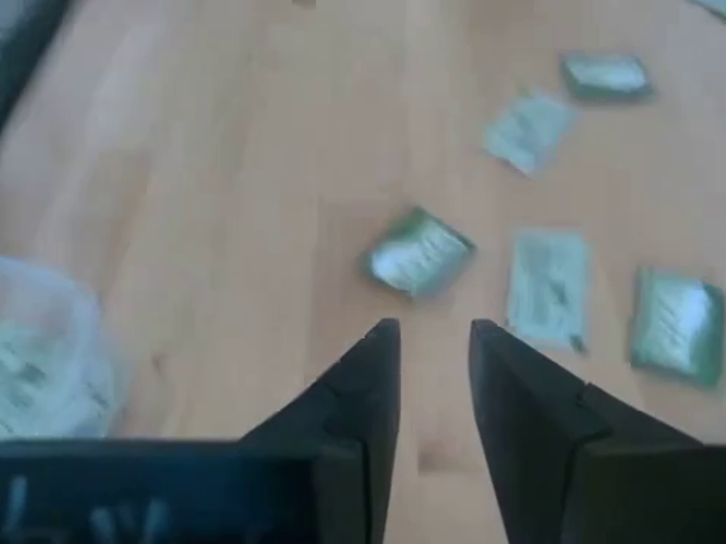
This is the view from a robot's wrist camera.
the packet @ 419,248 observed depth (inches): 9.3
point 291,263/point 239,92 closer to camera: point 291,263
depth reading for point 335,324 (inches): 8.6
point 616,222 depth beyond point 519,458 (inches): 6.6
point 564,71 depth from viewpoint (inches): 12.0
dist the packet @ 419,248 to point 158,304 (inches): 4.9
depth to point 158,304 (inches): 9.0
